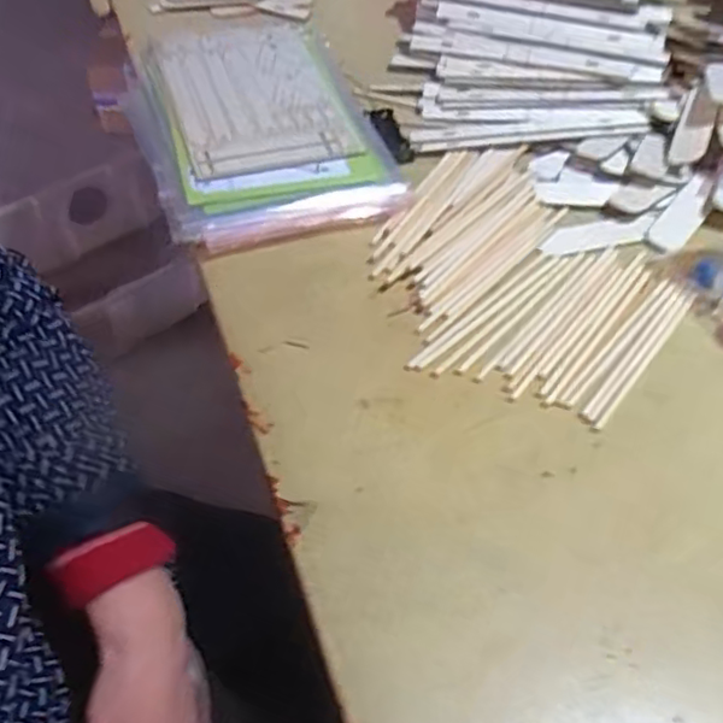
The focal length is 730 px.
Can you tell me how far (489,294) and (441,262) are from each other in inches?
1.62

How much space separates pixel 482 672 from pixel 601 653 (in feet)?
0.194

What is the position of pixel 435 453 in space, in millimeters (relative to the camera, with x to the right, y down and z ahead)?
(43, 53, 421)

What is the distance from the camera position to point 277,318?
0.483 meters

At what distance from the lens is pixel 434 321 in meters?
0.484

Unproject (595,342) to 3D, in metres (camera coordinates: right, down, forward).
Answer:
(0.152, -0.012, 0.474)

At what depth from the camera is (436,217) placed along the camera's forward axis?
0.538 meters

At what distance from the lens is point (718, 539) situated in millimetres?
394

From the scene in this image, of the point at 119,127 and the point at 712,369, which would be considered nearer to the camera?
the point at 712,369

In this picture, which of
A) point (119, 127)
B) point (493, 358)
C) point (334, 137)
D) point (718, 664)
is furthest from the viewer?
point (119, 127)

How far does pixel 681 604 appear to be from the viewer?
36.9cm

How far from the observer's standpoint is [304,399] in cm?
44.3

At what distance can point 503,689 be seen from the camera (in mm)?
342

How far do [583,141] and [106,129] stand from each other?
142.3 cm

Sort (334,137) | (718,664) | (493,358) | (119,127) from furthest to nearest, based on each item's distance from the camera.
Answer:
(119,127) → (334,137) → (493,358) → (718,664)

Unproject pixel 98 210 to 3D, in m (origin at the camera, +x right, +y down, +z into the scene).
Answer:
(-0.538, -0.309, 1.491)

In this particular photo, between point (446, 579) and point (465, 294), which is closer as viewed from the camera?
point (446, 579)

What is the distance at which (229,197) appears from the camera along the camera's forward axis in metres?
0.521

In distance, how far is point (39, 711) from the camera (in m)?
0.410

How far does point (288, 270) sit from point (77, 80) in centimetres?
148.9

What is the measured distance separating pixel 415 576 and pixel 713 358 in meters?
0.253

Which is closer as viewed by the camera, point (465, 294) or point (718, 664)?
point (718, 664)

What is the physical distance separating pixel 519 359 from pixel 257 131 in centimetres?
27.1
